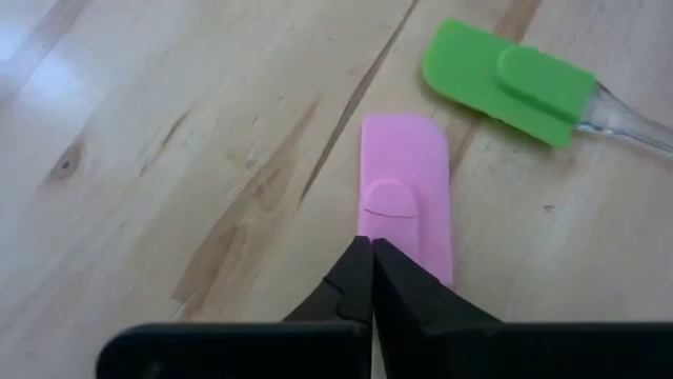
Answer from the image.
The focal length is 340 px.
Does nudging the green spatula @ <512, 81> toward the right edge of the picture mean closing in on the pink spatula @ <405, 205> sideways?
no

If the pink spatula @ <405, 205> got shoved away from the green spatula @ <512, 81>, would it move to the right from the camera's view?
no

